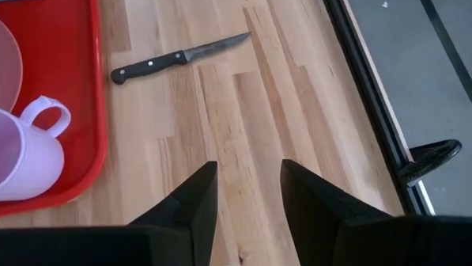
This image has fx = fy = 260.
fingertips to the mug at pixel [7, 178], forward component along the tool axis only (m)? 0.096m.
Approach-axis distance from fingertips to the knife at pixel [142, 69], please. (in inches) 10.3in.
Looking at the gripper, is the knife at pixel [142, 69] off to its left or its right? Left.
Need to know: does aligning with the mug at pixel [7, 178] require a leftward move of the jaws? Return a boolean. True
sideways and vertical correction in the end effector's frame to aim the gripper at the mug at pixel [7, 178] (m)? 0.199m left / 0.063m down.
